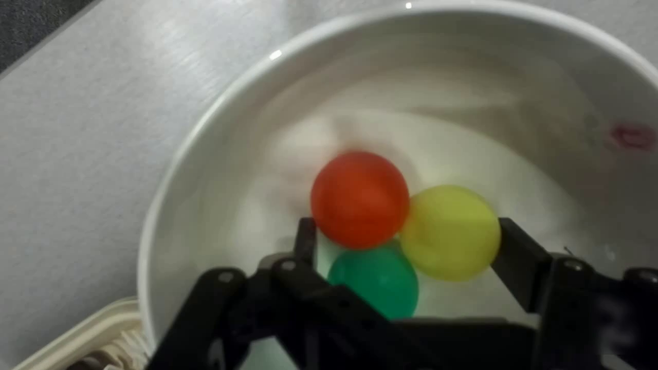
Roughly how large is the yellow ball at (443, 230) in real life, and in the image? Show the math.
Real size ≈ 3.8 cm
Endpoints: (406, 219), (498, 248)
Size in the image = √((498 − 406)² + (248 − 219)²) = 96 px
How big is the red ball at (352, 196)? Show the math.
Real size ≈ 4.1 cm
Endpoints: (316, 178), (403, 222)
Size in the image = √((403 − 316)² + (222 − 178)²) = 97 px
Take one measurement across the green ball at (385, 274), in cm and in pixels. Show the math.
Real size ≈ 3.8 cm
Endpoints: (347, 251), (418, 295)
Size in the image = √((418 − 347)² + (295 − 251)²) = 84 px
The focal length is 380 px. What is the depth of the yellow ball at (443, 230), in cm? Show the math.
Depth = focal length × real size ÷ size in the image = 380 × 3.8 ÷ 96 = 15.0 cm
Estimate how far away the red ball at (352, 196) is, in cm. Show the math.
Depth = focal length × real size ÷ size in the image = 380 × 4.1 ÷ 97 = 16.1 cm
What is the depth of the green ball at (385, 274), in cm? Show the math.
Depth = focal length × real size ÷ size in the image = 380 × 3.8 ÷ 84 = 17.2 cm
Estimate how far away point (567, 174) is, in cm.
14.9
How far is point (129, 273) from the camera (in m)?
0.20
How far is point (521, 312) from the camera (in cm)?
17.5
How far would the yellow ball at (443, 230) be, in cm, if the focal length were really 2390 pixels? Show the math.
Depth = focal length × real size ÷ size in the image = 2390 × 3.8 ÷ 96 = 94.6 cm
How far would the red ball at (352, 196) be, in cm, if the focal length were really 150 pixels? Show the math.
Depth = focal length × real size ÷ size in the image = 150 × 4.1 ÷ 97 = 6.3 cm
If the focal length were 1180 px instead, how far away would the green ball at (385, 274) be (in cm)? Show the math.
Depth = focal length × real size ÷ size in the image = 1180 × 3.8 ÷ 84 = 53.4 cm
